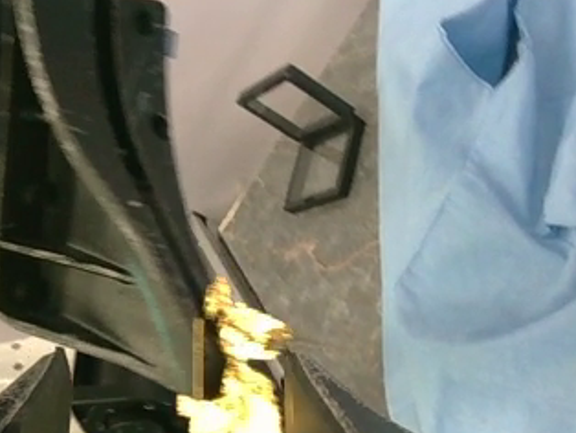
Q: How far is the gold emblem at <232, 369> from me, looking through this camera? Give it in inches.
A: 6.9 in
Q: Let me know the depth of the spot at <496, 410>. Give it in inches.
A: 13.6 in
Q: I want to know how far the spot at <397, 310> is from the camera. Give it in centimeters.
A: 40.1 cm
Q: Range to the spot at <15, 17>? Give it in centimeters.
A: 19.3 cm
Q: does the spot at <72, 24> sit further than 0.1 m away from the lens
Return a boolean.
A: true
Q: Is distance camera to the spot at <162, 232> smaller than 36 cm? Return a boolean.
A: true
